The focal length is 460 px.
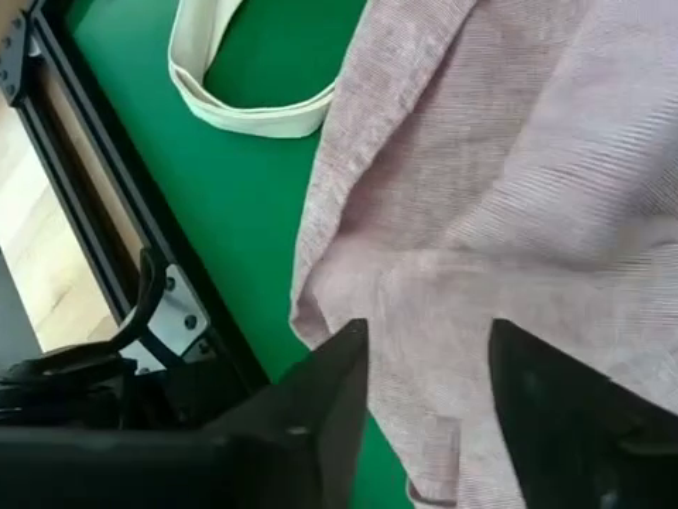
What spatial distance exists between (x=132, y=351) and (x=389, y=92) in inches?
7.74

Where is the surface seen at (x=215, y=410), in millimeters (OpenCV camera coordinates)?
(-63, 80, 239)

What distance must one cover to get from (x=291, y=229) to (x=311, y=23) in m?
0.126

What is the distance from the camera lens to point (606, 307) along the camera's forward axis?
165 millimetres

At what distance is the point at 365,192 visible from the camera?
0.250m

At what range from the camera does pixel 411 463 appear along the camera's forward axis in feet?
0.689

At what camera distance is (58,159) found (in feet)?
1.239

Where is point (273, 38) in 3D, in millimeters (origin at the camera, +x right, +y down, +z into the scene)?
(-42, -137, 295)

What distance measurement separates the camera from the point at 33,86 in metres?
0.409

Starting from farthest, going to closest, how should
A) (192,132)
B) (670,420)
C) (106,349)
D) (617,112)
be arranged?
1. (192,132)
2. (106,349)
3. (617,112)
4. (670,420)

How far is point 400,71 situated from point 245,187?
127 millimetres

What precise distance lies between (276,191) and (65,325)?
0.753 ft

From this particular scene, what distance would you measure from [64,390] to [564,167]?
0.662ft

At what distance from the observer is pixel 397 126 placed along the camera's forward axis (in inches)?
9.30

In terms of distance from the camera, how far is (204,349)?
0.279 m

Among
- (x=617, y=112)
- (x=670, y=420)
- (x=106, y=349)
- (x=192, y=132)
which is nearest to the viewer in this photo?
(x=670, y=420)

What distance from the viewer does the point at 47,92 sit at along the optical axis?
0.405 metres

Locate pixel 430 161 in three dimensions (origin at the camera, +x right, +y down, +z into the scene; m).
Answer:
(0.047, -0.048, 0.233)

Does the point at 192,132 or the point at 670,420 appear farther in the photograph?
the point at 192,132

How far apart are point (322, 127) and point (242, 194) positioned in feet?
0.272

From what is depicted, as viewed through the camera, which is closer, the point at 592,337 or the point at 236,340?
the point at 592,337

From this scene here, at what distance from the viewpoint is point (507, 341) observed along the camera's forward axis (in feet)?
0.285

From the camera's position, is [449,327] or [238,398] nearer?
[449,327]
